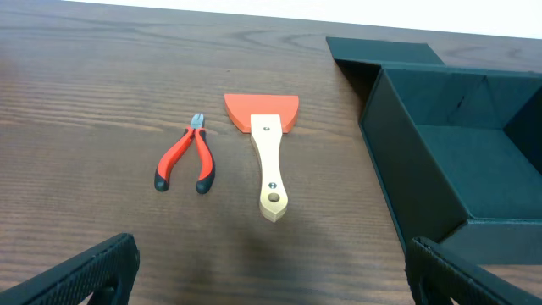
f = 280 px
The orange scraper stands 19 millimetres high.
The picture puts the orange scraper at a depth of 313 millimetres.
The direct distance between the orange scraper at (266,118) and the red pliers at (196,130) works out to 79 millimetres.
